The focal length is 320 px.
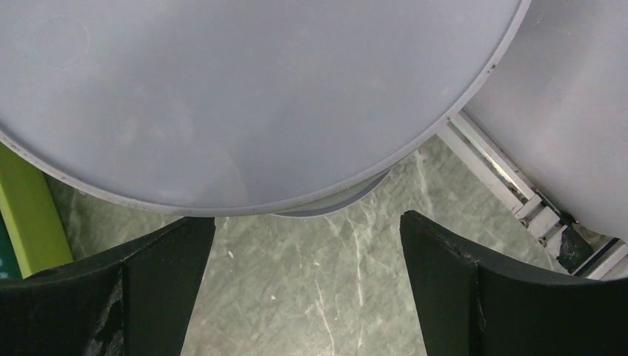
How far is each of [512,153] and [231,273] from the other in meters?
0.350

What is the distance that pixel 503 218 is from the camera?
1.162ft

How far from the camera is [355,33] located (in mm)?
113

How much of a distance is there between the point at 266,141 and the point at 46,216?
350mm

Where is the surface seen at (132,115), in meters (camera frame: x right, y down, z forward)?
(-0.070, -0.023, 0.119)

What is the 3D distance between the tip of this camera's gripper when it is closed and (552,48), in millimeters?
215

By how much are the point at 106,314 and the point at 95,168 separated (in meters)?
0.065

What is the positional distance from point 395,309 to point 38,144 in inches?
13.45

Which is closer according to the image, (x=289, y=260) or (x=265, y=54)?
(x=265, y=54)

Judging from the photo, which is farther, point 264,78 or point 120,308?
point 264,78

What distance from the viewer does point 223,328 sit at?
360 millimetres

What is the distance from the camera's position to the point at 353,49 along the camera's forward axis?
0.113 metres

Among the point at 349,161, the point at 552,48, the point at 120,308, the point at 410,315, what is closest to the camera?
the point at 120,308

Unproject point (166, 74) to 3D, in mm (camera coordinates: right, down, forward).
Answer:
(-57, -38, 119)

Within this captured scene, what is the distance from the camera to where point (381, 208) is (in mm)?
358

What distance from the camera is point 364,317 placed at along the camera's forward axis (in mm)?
355

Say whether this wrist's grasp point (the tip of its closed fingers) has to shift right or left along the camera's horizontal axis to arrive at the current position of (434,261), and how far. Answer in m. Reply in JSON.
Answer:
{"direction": "right", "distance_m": 0.044}

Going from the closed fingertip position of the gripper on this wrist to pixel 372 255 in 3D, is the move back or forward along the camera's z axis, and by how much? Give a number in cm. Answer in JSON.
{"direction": "forward", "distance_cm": 20.8}

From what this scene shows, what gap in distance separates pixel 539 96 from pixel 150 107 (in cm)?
29.6

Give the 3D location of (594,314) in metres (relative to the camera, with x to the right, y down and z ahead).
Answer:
(0.041, 0.021, 0.048)

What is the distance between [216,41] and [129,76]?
0.036m

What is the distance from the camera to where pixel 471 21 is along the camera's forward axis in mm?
110

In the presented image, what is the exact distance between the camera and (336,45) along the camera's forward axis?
114 millimetres

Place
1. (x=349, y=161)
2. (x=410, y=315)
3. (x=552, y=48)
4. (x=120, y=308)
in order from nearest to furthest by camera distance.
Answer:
(x=120, y=308), (x=349, y=161), (x=552, y=48), (x=410, y=315)

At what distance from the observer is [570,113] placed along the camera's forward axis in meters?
0.258

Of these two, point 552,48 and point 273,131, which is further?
point 552,48

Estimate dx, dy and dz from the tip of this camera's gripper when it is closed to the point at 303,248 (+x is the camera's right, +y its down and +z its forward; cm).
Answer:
(-1.3, 6.1, 21.1)
